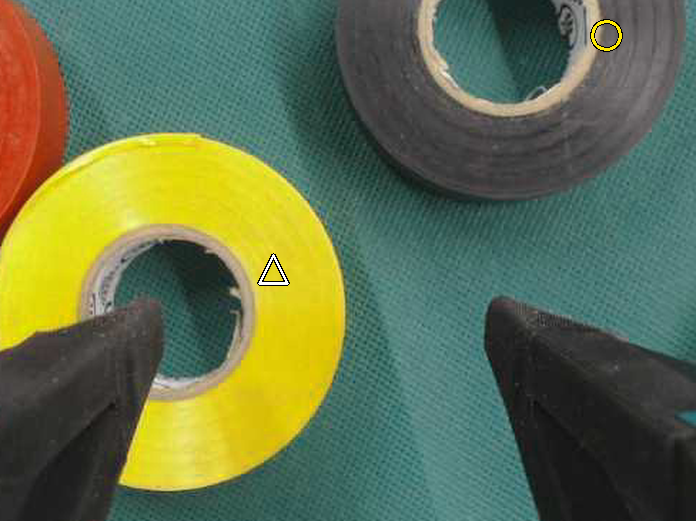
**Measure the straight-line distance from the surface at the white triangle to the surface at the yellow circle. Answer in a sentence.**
The direct distance between the surface at the white triangle and the surface at the yellow circle works out to 8.3 cm.

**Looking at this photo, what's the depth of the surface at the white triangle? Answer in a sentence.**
The camera sees the surface at the white triangle at a depth of 18.9 cm.

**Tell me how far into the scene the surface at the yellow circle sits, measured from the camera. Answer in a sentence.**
The surface at the yellow circle sits 19.1 cm from the camera.

